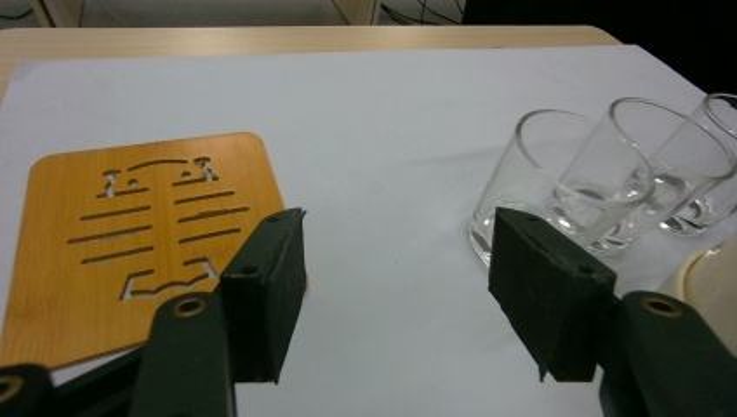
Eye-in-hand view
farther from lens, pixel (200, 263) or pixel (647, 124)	pixel (647, 124)
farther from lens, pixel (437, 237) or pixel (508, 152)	pixel (437, 237)
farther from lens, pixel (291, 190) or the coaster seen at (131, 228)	pixel (291, 190)
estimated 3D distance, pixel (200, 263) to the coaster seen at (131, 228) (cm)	4.7
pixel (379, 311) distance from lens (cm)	21.1
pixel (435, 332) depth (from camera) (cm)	20.9
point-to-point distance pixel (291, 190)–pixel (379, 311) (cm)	10.2
